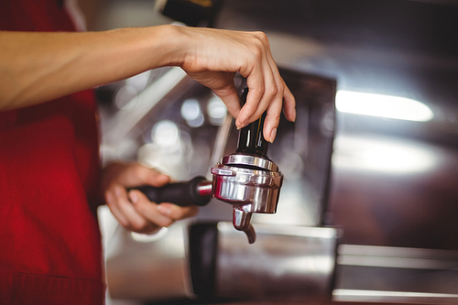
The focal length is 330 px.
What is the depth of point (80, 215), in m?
0.358
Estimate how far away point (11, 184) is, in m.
0.297
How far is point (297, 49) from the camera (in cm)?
57.9
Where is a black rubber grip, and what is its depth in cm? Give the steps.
Position in the image: (177, 193)
Endpoints: (135, 188), (211, 196)
Apparent size = √((211 - 135)² + (196 - 188)²) = 76 px
Real size ≈ 9.0 cm
Depth = focal length · real size / apparent size = 330 · 9.0 / 76 = 39.1 cm
